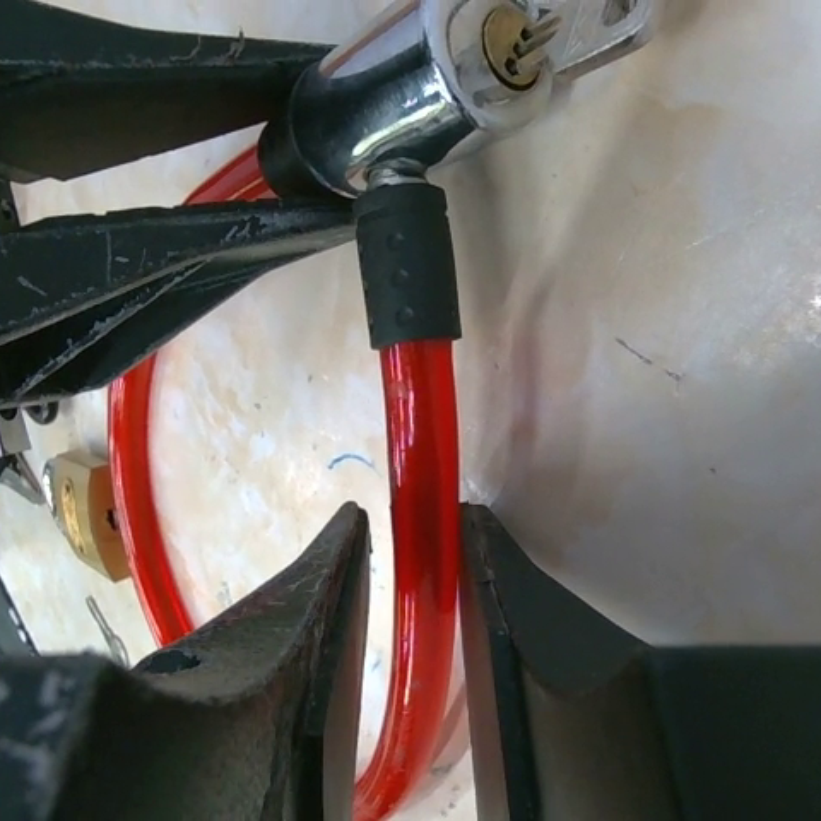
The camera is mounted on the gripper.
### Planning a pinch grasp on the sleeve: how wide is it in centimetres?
Around 1.6 cm.

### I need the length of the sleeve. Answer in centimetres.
Around 2.5 cm.

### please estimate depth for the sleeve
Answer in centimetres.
Around 11.9 cm.

